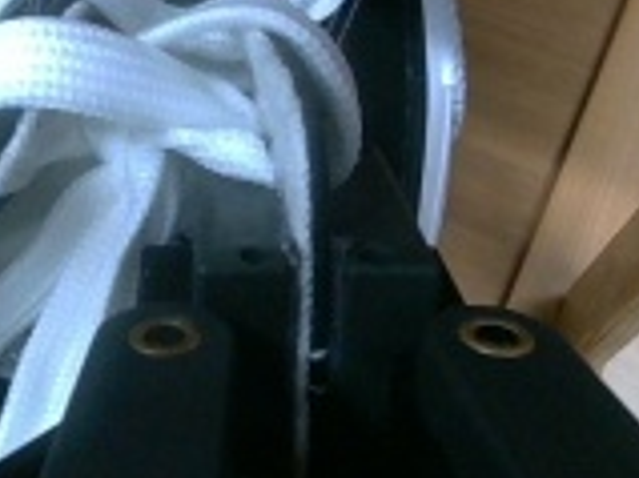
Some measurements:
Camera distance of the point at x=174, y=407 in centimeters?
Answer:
6.5 cm
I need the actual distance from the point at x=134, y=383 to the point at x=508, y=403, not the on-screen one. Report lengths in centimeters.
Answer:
2.8 cm
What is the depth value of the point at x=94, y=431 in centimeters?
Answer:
6.2 cm
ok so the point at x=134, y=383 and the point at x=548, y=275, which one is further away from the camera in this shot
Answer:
the point at x=548, y=275
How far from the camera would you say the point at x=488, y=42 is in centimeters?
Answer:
21.1 cm
